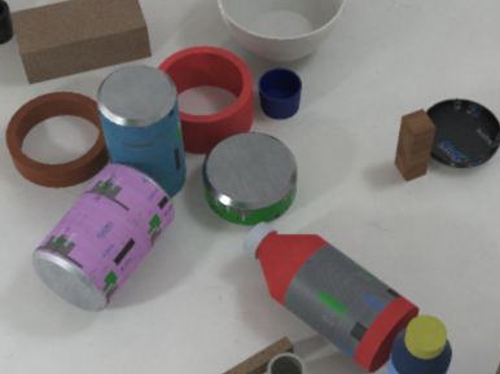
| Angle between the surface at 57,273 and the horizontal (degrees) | 90 |
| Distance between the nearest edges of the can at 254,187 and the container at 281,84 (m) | 0.04 |
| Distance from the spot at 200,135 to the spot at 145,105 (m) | 0.11 |
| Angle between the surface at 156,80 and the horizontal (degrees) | 0 |
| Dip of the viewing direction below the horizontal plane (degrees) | 55 |
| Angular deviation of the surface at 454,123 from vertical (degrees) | 90 |
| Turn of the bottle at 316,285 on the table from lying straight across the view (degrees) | 42 |
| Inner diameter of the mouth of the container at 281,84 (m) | 0.04 |
